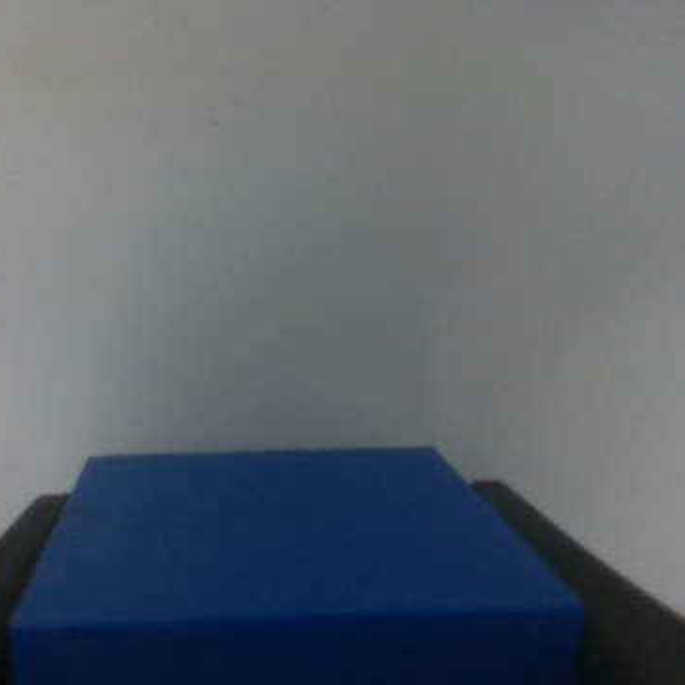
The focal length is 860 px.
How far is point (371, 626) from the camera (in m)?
0.091
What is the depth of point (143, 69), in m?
0.144
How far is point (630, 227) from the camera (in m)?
0.152
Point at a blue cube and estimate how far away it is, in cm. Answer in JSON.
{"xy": [246, 567], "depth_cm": 9.9}
